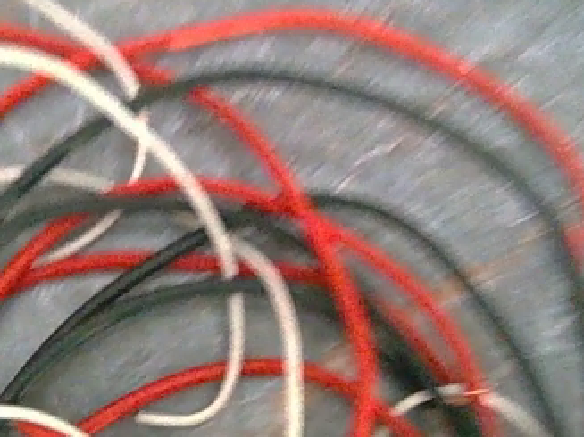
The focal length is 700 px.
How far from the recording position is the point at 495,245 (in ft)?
0.500

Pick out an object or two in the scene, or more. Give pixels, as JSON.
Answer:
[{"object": "cables", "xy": [250, 248]}]

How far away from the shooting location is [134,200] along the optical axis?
0.421ft

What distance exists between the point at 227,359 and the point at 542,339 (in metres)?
0.066

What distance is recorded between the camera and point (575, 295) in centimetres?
15.4

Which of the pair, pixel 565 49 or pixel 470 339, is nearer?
pixel 470 339

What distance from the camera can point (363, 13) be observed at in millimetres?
158

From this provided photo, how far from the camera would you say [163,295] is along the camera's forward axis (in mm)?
128

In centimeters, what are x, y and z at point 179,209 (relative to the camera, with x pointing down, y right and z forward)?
(-0.2, -2.2, 13.3)

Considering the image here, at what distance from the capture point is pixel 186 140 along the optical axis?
0.141 meters

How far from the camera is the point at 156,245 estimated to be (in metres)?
0.134

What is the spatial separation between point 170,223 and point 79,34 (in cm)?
4.2

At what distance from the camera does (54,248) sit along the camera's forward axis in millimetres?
129

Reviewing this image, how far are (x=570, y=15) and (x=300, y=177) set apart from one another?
80mm

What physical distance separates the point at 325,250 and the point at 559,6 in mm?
91

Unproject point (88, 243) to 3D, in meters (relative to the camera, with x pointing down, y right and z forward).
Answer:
(0.005, -0.039, 0.131)

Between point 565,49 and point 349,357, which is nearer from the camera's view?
point 349,357
